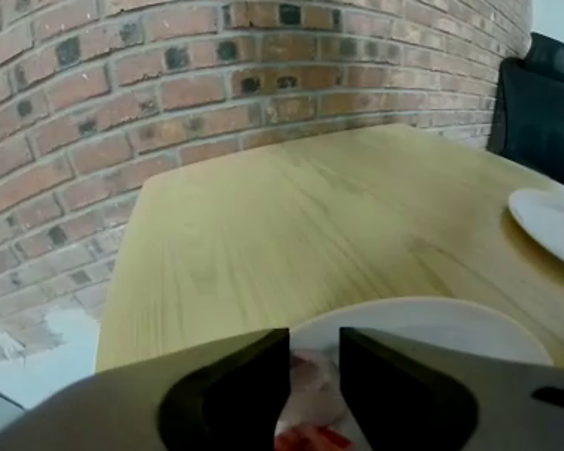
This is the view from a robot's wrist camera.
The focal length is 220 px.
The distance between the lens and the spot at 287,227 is 21.4 centimetres.
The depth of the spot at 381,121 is 50.9 centimetres.
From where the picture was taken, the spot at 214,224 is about 23.5 centimetres away.
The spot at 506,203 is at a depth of 19.0 centimetres.
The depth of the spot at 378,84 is 44.8 centimetres.
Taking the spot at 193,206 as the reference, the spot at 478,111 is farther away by 35.3 centimetres.
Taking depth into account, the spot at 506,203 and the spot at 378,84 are 41.0 centimetres apart.
